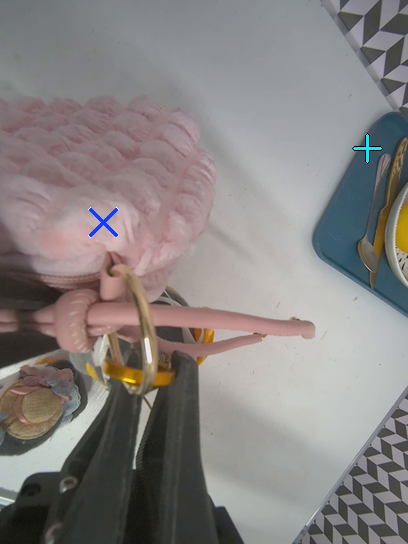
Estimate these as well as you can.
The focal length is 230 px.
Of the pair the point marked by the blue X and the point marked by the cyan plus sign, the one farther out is the point marked by the cyan plus sign.
